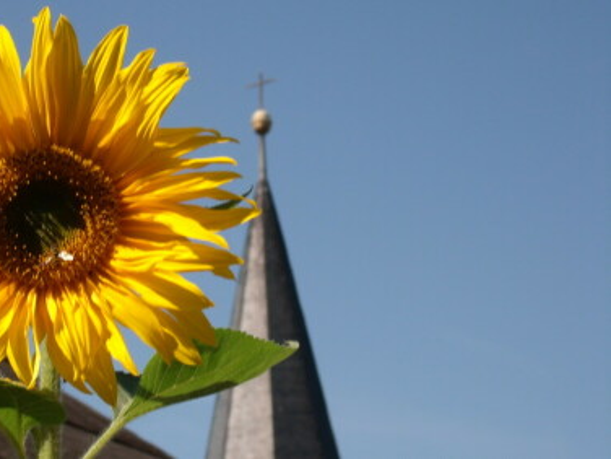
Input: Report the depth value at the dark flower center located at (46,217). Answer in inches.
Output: ~37 inches
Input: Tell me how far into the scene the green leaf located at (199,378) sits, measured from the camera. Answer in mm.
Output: ~895 millimetres
